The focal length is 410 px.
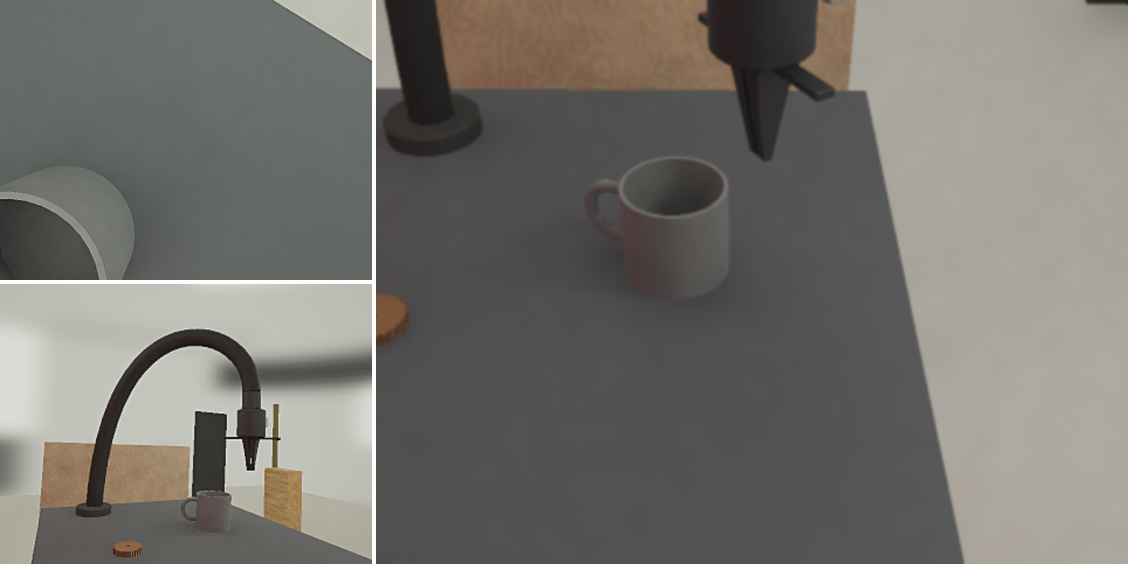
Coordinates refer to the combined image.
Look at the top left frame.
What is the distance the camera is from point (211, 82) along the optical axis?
0.792 ft

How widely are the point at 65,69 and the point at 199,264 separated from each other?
14.1 centimetres

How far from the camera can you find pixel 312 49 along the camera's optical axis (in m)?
0.239

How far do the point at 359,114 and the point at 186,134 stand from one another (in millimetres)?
102

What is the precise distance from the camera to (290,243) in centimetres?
24.8

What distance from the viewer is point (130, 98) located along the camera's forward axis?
0.797 ft

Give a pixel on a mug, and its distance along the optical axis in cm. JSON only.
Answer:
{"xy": [29, 250], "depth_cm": 24.7}

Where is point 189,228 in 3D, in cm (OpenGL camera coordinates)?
(0.2, -5.3, -24.8)

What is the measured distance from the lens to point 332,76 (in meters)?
0.240

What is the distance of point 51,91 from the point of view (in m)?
0.243

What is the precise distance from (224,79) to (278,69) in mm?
32

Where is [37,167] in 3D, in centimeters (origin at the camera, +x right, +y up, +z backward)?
(-8.9, -1.6, -24.7)

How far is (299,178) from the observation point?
24.5 centimetres

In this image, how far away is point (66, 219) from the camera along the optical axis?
0.169 meters
